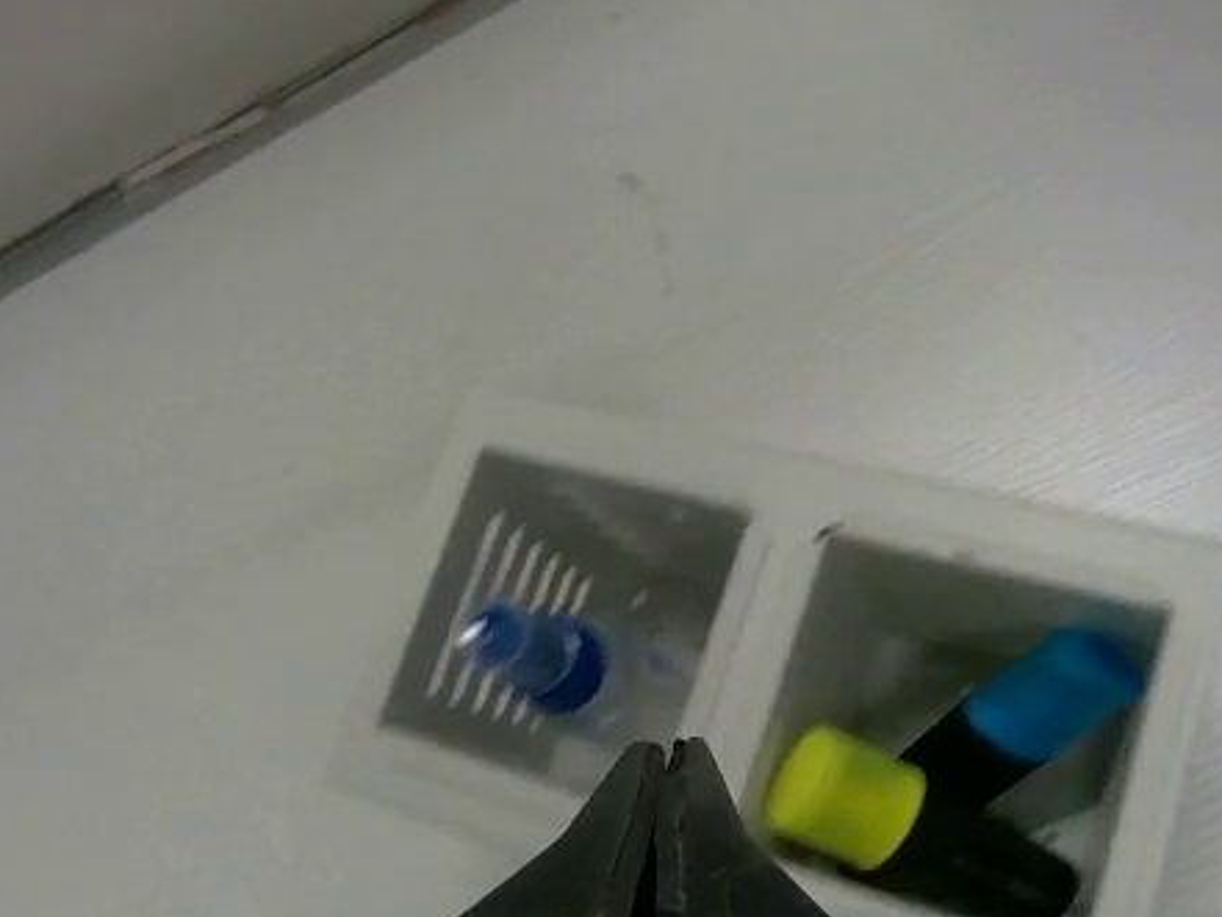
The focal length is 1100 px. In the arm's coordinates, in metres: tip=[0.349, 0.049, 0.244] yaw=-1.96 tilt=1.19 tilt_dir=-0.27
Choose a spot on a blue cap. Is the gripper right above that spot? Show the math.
Blue cap: pixel (1076, 677)
Going straight down, the gripper lands at: (818, 837)
Gap right in the picture ~ 0.057 m
Gap up in the picture ~ 0.034 m
Picture right, in the arm's axes = (cos(yaw), sin(yaw)) = (cos(-1.96), sin(-1.96)) = (-0.379, -0.925)
Picture up, in the arm's axes = (-sin(yaw), cos(yaw)) = (0.925, -0.379)
Move = gap right * picture right + gap up * picture up = 0.057 * (-0.379, -0.925) + 0.034 * (0.925, -0.379) = (0.010, -0.066) m
Goal = tip + move = (0.349, 0.049) + (0.010, -0.066) = (0.359, -0.017) m
Distance to move = sqrt(0.010**2 + (-0.066)**2) = 0.067 m
Lined up (within 0.02 m)? 0.067 >= 0.02, so no
